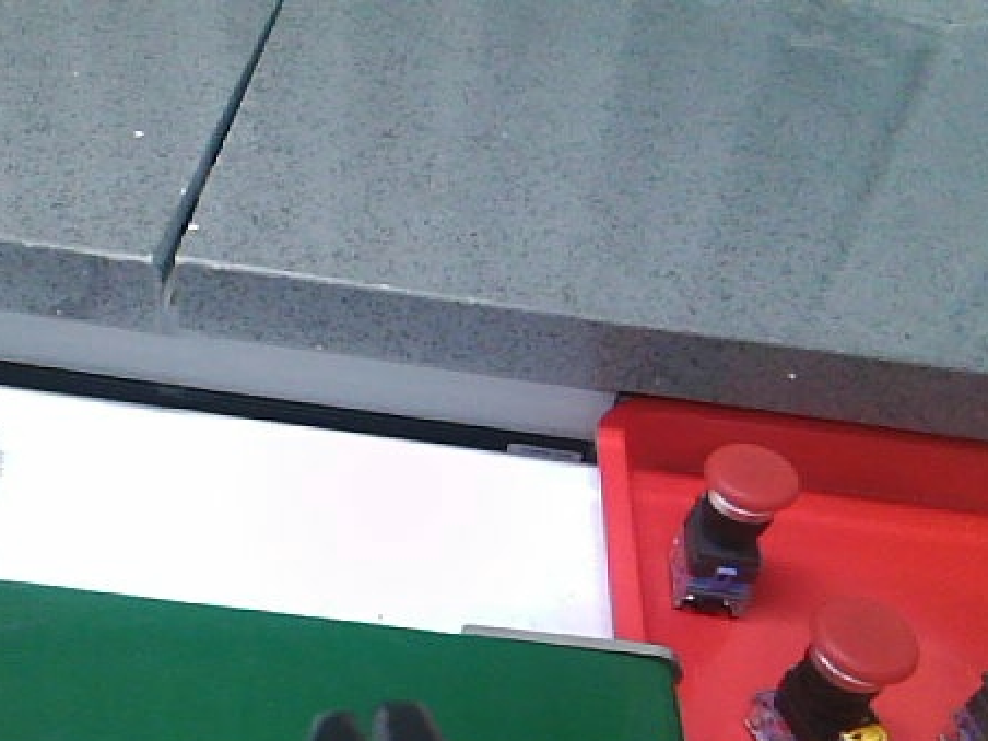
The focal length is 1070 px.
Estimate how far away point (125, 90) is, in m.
0.590
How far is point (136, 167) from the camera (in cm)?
53.5
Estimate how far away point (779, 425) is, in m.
0.516
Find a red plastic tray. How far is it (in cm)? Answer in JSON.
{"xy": [947, 530], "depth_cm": 53.8}
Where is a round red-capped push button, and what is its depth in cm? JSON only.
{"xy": [864, 645], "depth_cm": 38.4}
